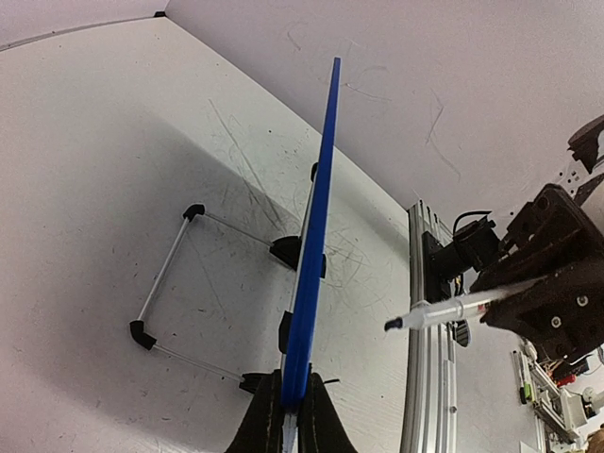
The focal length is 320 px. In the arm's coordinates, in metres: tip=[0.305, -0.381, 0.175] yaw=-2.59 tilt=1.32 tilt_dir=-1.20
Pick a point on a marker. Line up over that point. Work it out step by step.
Marker: pixel (453, 310)
Going straight down, the gripper lands at: (163, 428)
Gap right in the picture ≈ 0.051 m
Gap up in the picture ≈ 0.026 m
Picture right, in the arm's axes = (cos(yaw), sin(yaw)) = (cos(-2.59), sin(-2.59)) = (-0.852, -0.524)
Picture up, in the arm's axes = (-sin(yaw), cos(yaw)) = (0.524, -0.852)
Move = gap right × picture right + gap up × picture up = 0.051 × (-0.852, -0.524) + 0.026 × (0.524, -0.852) = (-0.030, -0.049) m
New position = tip + move = (0.305, -0.381) + (-0.030, -0.049) = (0.275, -0.430) m
Distance to move = √((-0.030)² + (-0.049)²) = 0.057 m
Already lined up (within 0.02 m)? 0.057 ≥ 0.02, so no
